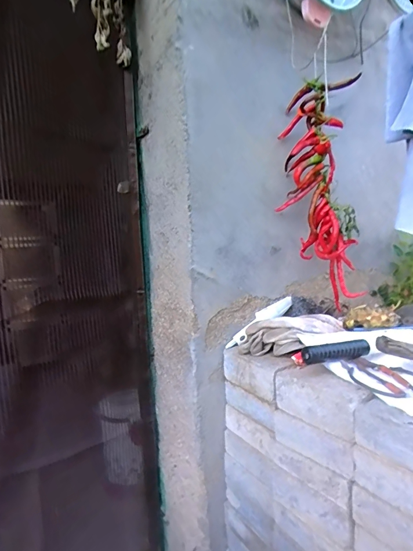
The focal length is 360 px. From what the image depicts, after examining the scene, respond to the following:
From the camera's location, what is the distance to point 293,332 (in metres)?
0.664

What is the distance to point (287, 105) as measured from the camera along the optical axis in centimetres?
78.8

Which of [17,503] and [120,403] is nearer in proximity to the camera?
[17,503]

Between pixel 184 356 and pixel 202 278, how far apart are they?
178 millimetres

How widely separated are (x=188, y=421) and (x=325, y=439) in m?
0.325

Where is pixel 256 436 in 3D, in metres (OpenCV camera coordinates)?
(0.092, 0.294, 0.653)

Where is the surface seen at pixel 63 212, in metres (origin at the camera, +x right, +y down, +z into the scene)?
(-1.007, -0.443, 2.518)

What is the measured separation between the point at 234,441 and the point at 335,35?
95.4 cm

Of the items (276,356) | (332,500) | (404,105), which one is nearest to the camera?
(332,500)

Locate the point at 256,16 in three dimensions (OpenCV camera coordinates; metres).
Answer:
(0.102, -0.526, 0.727)

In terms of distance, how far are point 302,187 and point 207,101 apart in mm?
260

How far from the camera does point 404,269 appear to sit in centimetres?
102.3

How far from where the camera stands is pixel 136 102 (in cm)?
81.8

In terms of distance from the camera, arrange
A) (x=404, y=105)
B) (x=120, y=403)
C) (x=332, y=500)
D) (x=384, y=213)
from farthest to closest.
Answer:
(x=120, y=403)
(x=384, y=213)
(x=404, y=105)
(x=332, y=500)

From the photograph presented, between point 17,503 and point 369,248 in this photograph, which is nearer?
point 17,503

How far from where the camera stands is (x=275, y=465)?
1.976 feet

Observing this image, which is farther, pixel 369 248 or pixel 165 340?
pixel 369 248

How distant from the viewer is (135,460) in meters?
1.257

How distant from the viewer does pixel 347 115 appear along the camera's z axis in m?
0.942

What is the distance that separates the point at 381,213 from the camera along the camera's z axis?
96.6cm

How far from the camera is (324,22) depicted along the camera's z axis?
77.4cm

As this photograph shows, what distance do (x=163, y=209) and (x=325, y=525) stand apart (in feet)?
2.076

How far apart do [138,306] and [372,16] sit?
95.7 centimetres
